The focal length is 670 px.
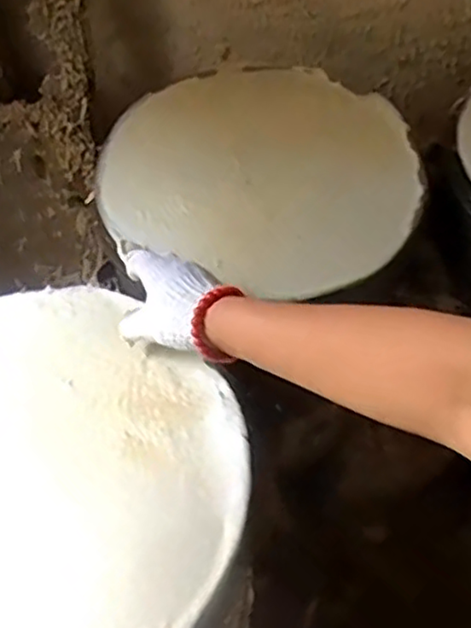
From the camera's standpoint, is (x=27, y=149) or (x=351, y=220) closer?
(x=351, y=220)

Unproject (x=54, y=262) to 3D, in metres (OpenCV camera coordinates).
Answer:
(-0.346, -0.098, 1.287)

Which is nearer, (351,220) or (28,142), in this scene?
(351,220)

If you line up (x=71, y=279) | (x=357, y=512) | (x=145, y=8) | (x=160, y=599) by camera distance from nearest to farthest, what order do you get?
(x=160, y=599), (x=145, y=8), (x=71, y=279), (x=357, y=512)

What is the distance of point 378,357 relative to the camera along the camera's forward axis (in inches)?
16.05

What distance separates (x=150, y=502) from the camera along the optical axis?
55.1 cm

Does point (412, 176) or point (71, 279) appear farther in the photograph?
point (71, 279)

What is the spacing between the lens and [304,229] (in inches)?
28.65

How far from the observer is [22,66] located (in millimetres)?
1101

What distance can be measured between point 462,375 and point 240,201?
0.417 meters

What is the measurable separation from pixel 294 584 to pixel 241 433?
0.908m

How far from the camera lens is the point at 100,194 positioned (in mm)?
769

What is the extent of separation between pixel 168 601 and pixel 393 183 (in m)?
0.501

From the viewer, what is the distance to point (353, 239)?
2.383 feet

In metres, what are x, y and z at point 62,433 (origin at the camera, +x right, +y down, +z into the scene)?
(-0.150, 0.104, 0.584)

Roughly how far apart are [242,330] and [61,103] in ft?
2.310

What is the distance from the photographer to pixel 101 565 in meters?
0.533

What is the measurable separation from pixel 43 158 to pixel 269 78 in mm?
430

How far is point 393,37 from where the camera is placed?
1059mm

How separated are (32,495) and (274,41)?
0.809m

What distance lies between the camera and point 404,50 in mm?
1083

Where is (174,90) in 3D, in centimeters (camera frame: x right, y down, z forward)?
(-7.9, -28.8, 87.3)

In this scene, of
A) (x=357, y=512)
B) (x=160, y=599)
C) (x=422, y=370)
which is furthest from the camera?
(x=357, y=512)
